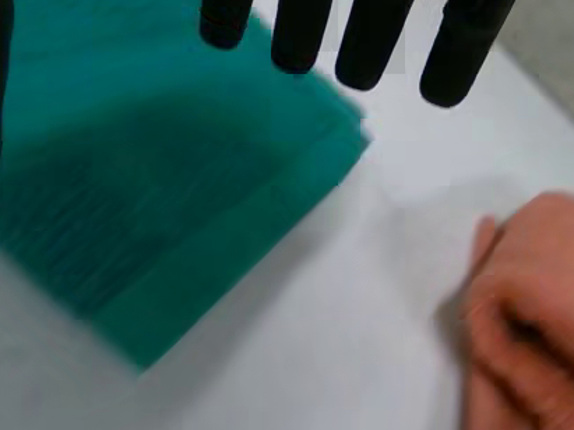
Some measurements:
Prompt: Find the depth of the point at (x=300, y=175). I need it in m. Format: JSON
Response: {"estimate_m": 0.251}

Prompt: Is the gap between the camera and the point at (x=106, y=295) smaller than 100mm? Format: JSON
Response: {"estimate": false}

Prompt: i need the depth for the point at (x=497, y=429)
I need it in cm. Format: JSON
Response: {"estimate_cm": 21.8}

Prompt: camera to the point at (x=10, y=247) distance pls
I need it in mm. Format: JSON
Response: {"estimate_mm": 149}

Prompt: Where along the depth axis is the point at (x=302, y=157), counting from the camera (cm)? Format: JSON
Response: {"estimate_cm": 25.9}

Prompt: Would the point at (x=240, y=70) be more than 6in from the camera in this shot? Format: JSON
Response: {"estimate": true}

